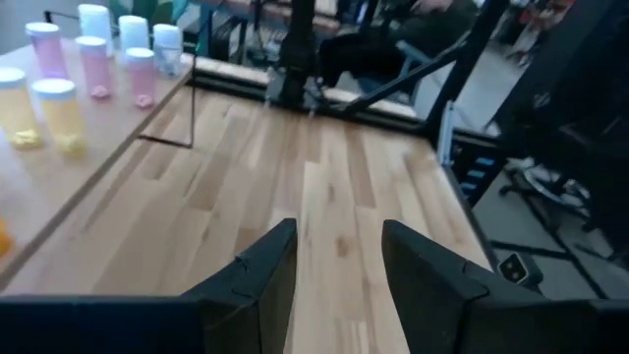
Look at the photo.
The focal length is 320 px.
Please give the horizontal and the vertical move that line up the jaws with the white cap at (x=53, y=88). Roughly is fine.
The move is 214 millimeters to the left and 38 millimeters up.
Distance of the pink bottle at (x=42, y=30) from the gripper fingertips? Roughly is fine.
Approximately 393 millimeters.
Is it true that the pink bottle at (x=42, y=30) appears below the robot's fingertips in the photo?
No.
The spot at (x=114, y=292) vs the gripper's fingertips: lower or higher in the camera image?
In the camera image, the spot at (x=114, y=292) appears lower than the gripper's fingertips.
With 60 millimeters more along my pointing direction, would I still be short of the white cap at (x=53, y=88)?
yes
